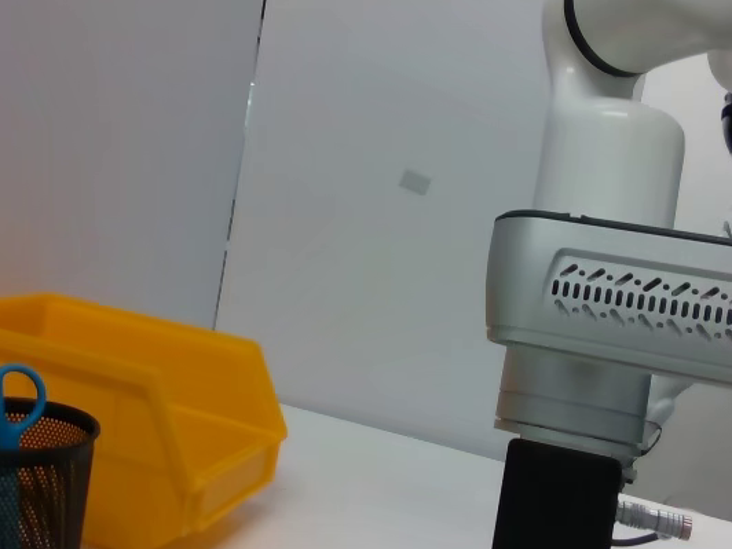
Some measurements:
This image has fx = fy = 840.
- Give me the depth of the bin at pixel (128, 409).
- Estimated at 47.6cm.
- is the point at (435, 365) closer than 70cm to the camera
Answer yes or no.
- No.
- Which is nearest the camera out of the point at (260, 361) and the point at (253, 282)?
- The point at (260, 361), I think.
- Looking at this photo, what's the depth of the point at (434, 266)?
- It's about 86.9cm away.
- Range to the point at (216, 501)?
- 50.0cm from the camera.
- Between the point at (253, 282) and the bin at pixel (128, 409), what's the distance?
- Close to 45.2cm.
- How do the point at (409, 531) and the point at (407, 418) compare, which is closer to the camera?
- The nearer one is the point at (409, 531).
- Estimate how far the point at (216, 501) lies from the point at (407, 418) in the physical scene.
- The distance is about 40.2cm.
